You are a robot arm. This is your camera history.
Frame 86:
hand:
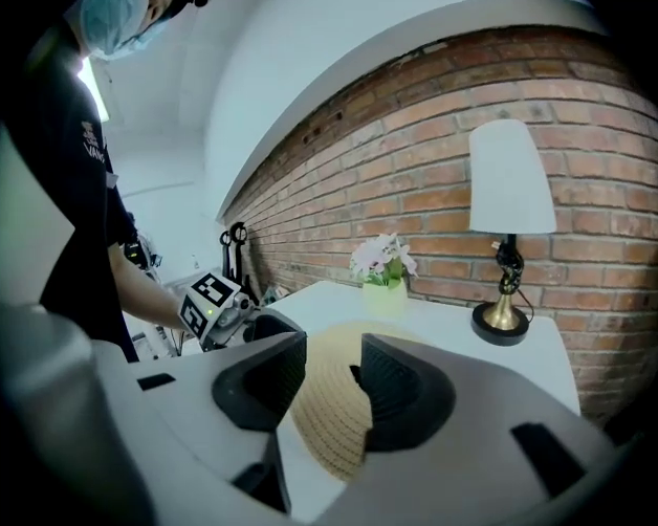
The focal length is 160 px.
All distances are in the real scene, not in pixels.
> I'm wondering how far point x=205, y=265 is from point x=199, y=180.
Roughly 132 centimeters.
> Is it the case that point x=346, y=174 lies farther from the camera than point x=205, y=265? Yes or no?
No.
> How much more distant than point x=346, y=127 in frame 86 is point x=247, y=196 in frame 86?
Roughly 79 centimeters.
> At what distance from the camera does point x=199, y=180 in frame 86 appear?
Roughly 185 centimeters.
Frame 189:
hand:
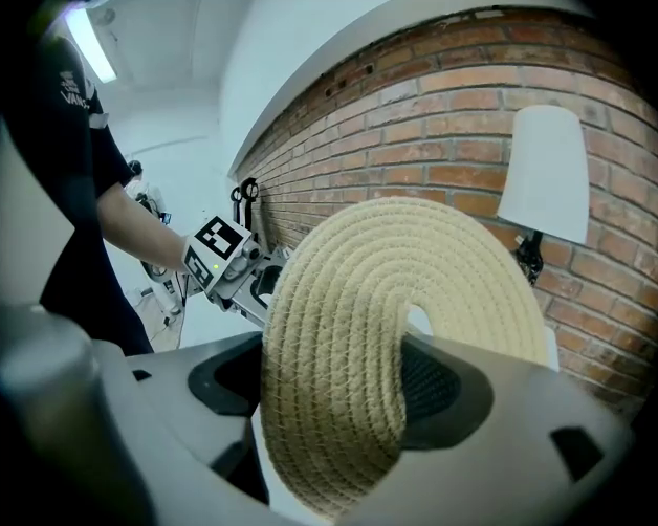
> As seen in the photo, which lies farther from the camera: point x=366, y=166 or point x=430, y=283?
Point x=366, y=166.
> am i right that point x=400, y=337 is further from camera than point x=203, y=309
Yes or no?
No.
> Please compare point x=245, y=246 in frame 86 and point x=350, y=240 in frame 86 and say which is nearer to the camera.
Point x=350, y=240 in frame 86.
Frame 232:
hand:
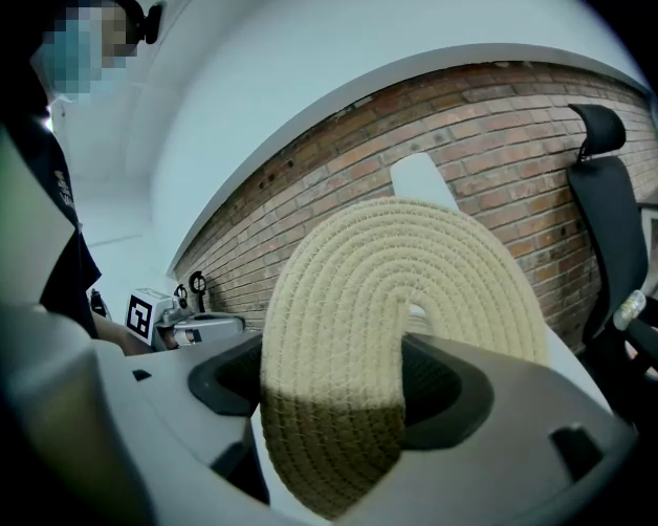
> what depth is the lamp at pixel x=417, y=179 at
Roughly 32 centimeters.
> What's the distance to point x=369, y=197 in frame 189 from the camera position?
Roughly 49 centimeters.
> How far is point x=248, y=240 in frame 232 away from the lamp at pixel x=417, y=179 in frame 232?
Roughly 84 centimeters.
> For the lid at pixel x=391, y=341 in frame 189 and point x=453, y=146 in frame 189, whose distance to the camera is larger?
Point x=453, y=146 in frame 189.
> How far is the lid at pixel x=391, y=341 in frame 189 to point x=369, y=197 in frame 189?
Roughly 49 centimeters.
